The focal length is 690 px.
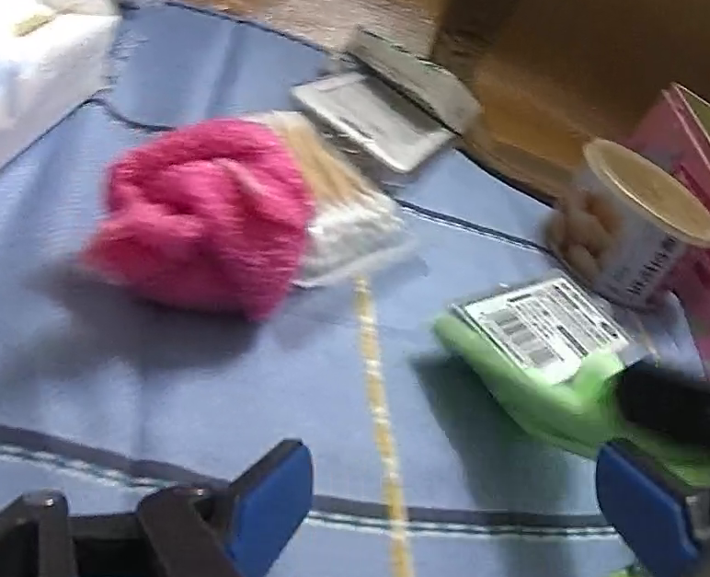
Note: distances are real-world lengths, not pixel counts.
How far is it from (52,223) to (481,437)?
162 millimetres

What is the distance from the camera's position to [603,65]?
19.70 inches

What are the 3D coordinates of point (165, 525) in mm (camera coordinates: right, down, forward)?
(-27, 32, 88)

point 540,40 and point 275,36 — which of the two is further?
point 540,40

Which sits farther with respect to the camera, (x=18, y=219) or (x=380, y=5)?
(x=380, y=5)

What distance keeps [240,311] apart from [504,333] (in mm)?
102

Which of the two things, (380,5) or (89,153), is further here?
(380,5)

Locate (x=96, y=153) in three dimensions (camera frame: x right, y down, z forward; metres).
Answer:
(-0.102, -0.052, 0.251)

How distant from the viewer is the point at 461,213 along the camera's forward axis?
339 mm

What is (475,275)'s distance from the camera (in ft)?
0.98

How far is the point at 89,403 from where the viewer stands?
0.17 m

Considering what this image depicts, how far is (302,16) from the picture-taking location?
0.46m

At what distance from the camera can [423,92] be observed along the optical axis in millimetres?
368

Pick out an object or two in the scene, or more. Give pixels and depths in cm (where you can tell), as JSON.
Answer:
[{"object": "green cloth", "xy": [542, 389], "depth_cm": 22.4}, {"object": "pink fluffy ball", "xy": [206, 237], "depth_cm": 18.6}, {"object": "flat clear packet", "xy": [537, 325]}, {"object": "round cup", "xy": [643, 233], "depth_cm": 31.2}]

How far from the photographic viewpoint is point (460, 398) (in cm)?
23.7

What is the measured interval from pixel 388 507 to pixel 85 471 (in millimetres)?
86

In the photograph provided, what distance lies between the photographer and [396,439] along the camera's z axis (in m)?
0.21

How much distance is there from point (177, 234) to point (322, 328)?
74 mm
